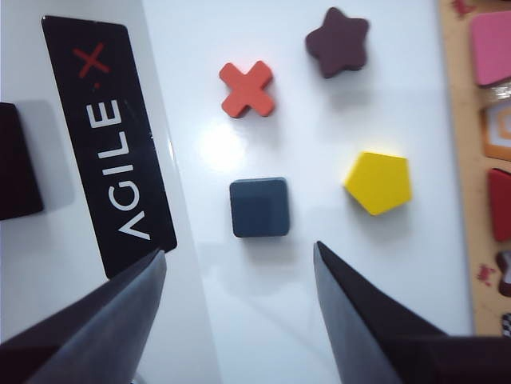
How much is the width of the yellow pentagon (millimeters)? 33 millimeters
Distance of the yellow pentagon at column 377, row 182 relative to the red cross at column 247, row 87 (millimeters)? 87 millimeters
Tell me the distance from the camera to the red cross at column 247, row 87. I need it in millimeters. 198 millimeters
